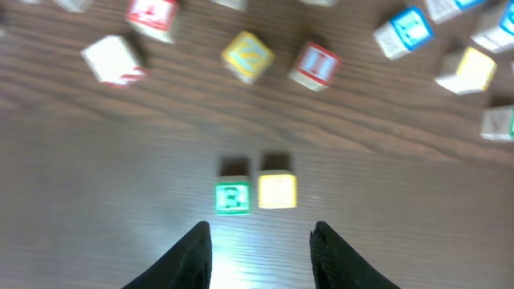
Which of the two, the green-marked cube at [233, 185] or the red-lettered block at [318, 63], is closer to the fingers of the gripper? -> the green-marked cube
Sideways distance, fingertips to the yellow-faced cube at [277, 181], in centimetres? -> right by 1.7 cm
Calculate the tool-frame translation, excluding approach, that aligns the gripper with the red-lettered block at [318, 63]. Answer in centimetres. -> right by 5.3 cm, then up by 3.5 cm
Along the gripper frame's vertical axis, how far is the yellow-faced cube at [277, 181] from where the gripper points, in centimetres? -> down by 6.0 cm
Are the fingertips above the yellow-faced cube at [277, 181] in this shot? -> no
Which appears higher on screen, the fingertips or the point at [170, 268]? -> the fingertips
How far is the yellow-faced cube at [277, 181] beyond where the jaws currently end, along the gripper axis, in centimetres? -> 12.5 cm
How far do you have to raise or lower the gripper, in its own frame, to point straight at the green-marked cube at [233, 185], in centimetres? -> down by 6.2 cm
